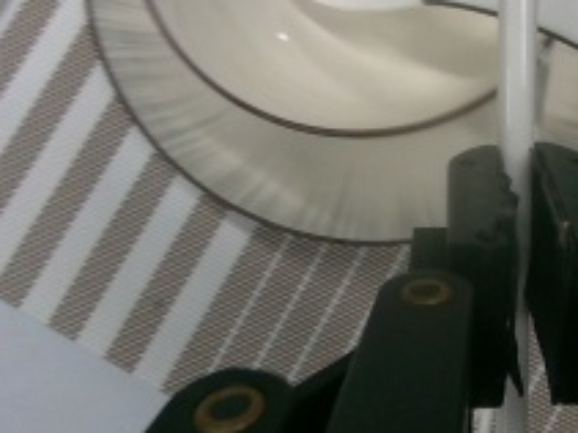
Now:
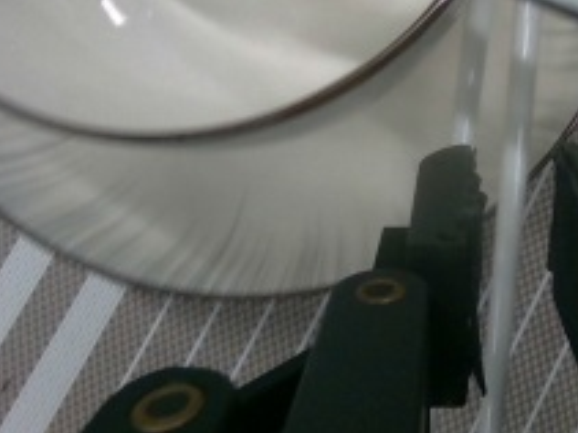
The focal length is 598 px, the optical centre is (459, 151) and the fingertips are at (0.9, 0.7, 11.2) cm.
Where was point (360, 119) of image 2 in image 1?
[453, 126]
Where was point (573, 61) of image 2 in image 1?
out of view
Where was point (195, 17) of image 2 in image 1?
[318, 28]
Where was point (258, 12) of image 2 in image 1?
[368, 29]
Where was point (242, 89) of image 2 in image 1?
[355, 86]
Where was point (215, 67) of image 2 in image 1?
[336, 69]
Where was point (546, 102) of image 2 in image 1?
out of view
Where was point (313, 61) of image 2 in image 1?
[411, 70]
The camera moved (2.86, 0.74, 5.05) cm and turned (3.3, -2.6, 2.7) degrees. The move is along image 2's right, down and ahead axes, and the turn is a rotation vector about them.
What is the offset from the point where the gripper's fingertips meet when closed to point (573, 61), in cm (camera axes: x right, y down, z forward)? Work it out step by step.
Same point in image 1: out of view, so can't triangulate
Estimated depth ≈ 14.7 cm
Right of the camera = (x - centre x) × depth / focal length = (573 - 459) × 14.7 / 598 = 2.8 cm
Down from the camera = (y - centre y) × depth / focal length = (61 - 151) × 14.7 / 598 = -2.2 cm
From the fingertips = (right, down, depth) - fingertips = (2.8, -2.2, 14.7) - (0.9, 0.7, 11.2) = (1.9, -2.9, 3.5) cm
Between the fingers? no
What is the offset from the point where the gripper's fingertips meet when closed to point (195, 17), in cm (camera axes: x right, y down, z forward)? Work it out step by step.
Same point in image 1: (318, 28)
Lens distortion: small
With the camera's turn undone = (318, 28) rotated by (-3.3, 2.6, -2.7) degrees = (343, 71)
Shift in x = 343 - 195 = 148 px
Pixels from centre = 343 - 459 = -116 px
Depth = (focal length × move right - pixels from centre × move ahead) / shift = (598 × 2.86 - (-116) × 5.05) / 148 = (1710.28 - (-585.8)) / 148 = 2296.08 / 148 = 15.5 cm
Right of the camera = (x - centre x) × depth / focal length = (195 - 459) × 15.5 / 598 = -6.8 cm
Down from the camera = (y - centre y) × depth / focal length = (17 - 151) × 15.5 / 598 = -3.5 cm
From the fingertips = (right, down, depth) - fingertips = (-6.8, -3.5, 15.5) - (0.9, 0.7, 11.2) = (-7.7, -4.2, 4.3) cm
Between the fingers? no
